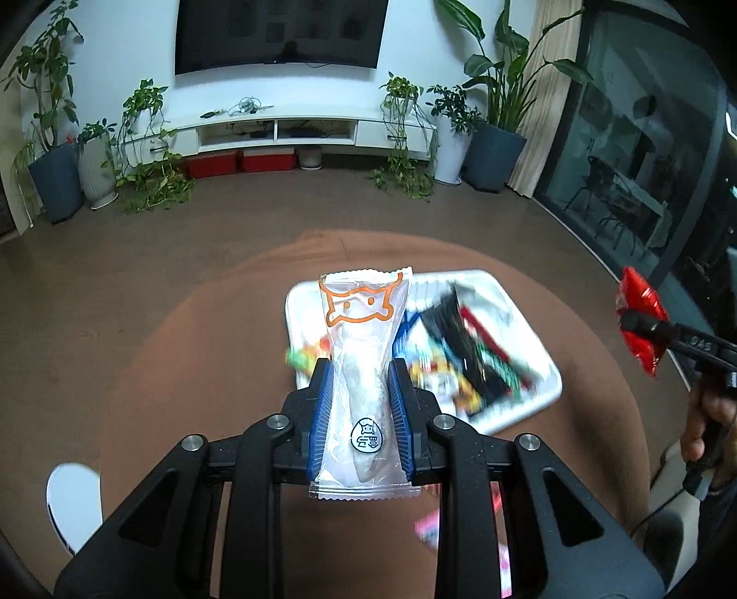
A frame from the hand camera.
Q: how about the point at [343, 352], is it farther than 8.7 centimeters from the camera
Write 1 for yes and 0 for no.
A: 1
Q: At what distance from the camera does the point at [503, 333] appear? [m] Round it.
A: 0.29 meters
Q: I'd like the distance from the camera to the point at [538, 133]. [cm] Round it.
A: 170 centimeters
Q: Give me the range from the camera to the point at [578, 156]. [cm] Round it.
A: 170 centimeters
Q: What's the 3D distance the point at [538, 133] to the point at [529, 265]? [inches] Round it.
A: 51 inches
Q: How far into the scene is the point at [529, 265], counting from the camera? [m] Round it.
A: 1.38 meters
